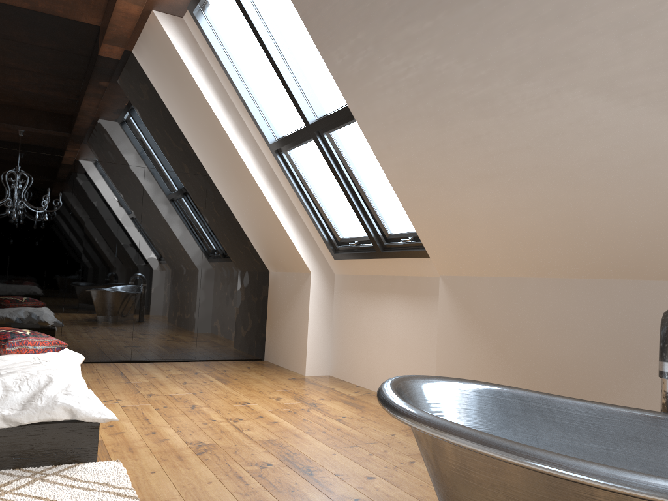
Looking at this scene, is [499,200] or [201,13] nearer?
[499,200]

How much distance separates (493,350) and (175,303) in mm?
3760

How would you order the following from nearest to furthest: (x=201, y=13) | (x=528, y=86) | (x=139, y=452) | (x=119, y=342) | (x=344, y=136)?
(x=528, y=86), (x=139, y=452), (x=344, y=136), (x=201, y=13), (x=119, y=342)

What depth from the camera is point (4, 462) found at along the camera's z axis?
2.57 m

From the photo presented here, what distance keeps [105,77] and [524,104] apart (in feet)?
15.3

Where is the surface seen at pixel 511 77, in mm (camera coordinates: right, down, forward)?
(777, -755, 2530)

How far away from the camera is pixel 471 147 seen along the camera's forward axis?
117 inches

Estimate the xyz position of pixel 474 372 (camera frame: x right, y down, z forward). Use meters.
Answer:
(0.86, 0.74, 3.53)

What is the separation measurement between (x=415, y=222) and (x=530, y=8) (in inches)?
66.2

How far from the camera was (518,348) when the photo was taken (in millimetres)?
3231

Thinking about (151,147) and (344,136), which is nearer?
(344,136)

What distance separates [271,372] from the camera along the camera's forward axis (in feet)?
18.6

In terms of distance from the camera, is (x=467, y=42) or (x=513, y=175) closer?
(x=467, y=42)

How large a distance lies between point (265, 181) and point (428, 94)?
2.72 metres

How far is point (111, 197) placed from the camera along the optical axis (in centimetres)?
583

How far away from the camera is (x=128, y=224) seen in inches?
232

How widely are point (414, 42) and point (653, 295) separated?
1.62 meters

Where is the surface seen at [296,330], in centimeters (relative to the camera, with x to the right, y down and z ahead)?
(-38, 81, 585)

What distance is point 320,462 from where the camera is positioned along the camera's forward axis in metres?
2.94

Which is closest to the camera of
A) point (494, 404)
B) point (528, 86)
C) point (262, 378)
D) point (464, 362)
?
point (494, 404)

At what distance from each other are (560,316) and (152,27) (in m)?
4.28

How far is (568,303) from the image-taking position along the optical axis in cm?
295

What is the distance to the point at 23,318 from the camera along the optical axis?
5.44 metres
